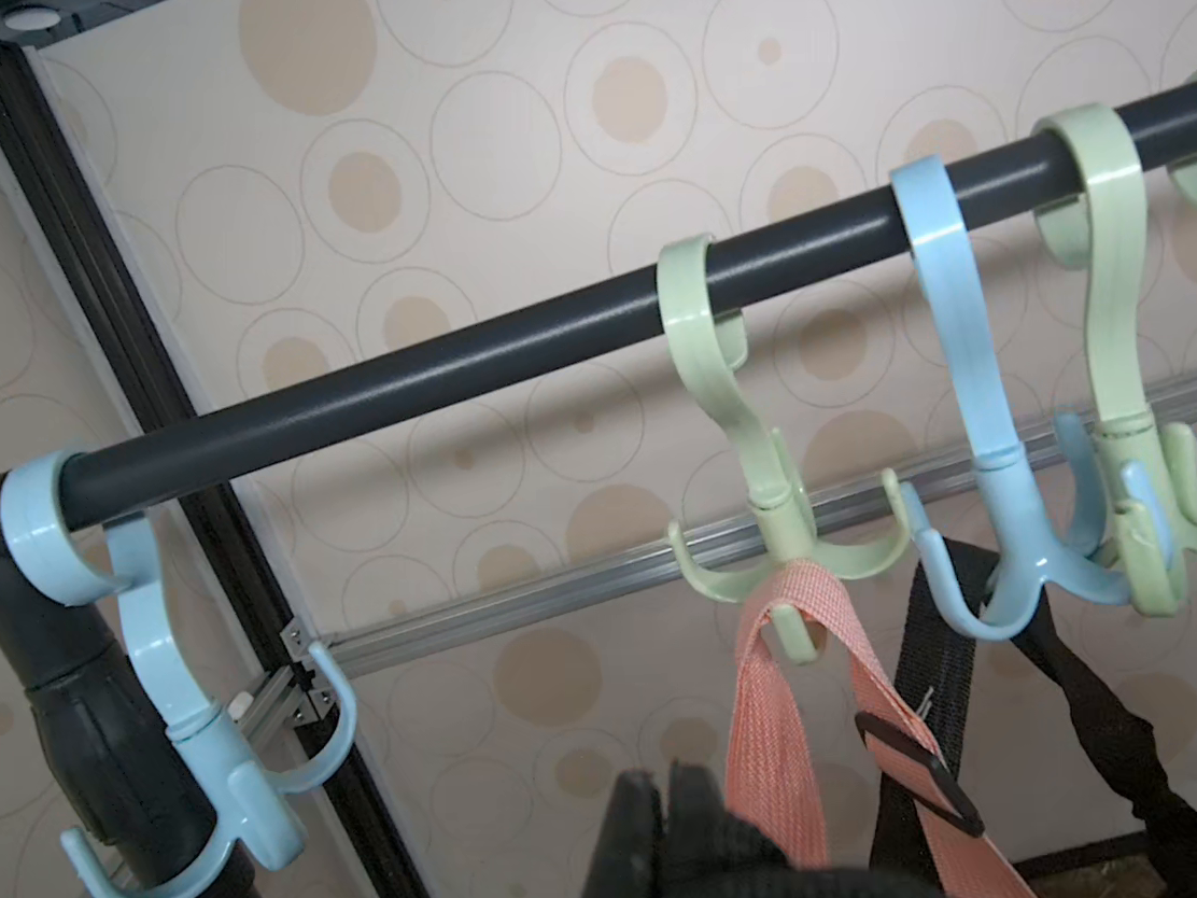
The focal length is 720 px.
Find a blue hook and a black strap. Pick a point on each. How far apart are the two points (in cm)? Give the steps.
Blue hook: pixel (1045, 557), depth ≈ 21.3 cm
Black strap: pixel (1116, 737), depth ≈ 30.7 cm
Gap in the image plane ≈ 12.2 cm
Depth gap = 30.7 - 21.3 = 9.4 cm
Straight-line distance = √(gap in the image plane² + depth gap²) = √(12.2² + 9.4²) = 15.4 cm
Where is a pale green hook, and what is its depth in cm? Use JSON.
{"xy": [707, 341], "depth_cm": 18.6}
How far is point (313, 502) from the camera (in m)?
0.651
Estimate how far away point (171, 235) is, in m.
0.586
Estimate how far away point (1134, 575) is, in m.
0.189
